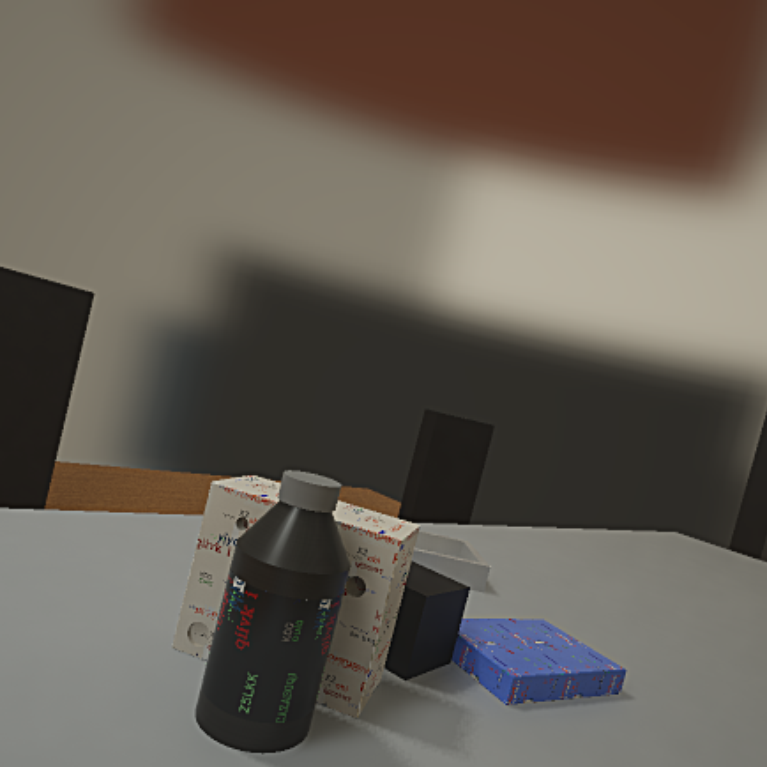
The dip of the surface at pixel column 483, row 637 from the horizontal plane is 0 degrees.
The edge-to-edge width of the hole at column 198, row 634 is 1.5 cm.
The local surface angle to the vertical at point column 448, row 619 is 0 degrees.
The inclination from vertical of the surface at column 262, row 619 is 0 degrees.
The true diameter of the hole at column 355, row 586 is 1.2 cm.
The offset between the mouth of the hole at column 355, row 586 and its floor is 1.8 cm.
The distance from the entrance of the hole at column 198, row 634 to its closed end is 0.4 cm.
